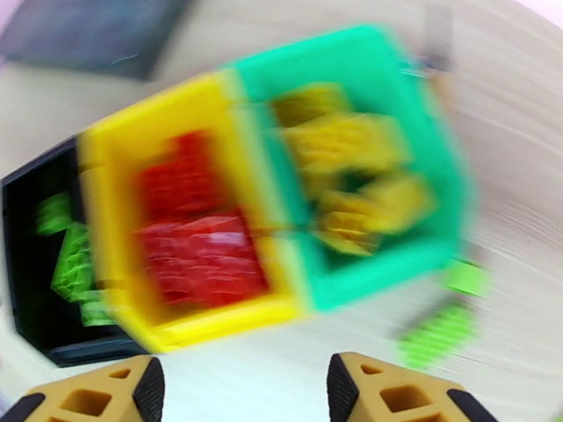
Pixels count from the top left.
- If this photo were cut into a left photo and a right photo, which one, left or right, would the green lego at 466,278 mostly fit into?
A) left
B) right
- B)
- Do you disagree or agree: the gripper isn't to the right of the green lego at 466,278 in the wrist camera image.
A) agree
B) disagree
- A)
